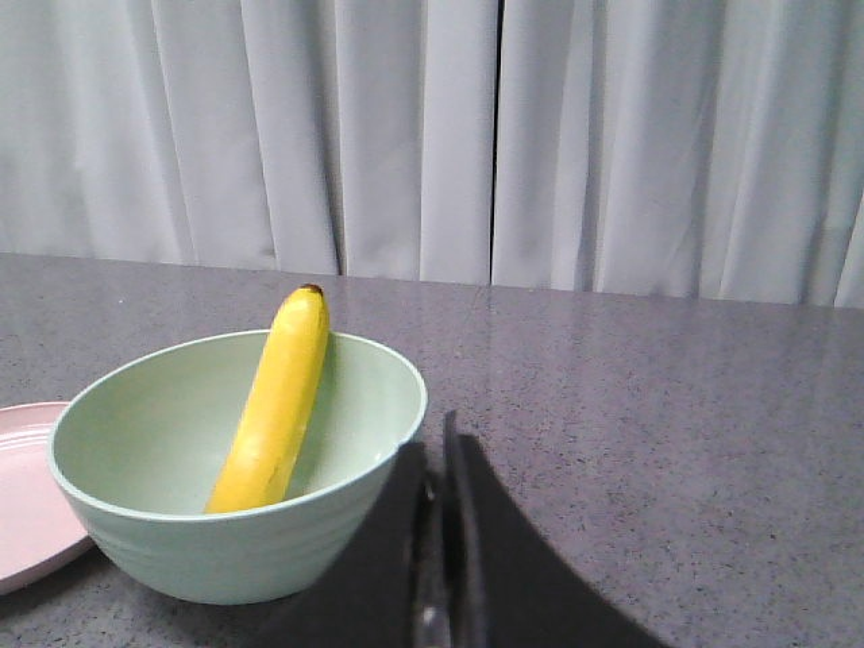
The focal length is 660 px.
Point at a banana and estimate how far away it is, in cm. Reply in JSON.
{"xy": [253, 479], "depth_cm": 39.0}
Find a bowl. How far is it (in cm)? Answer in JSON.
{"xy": [139, 444], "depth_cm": 41.2}
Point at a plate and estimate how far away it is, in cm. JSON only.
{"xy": [43, 536], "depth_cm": 40.8}
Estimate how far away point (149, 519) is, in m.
0.284
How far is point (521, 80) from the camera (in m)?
0.728
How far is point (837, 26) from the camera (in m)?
0.656
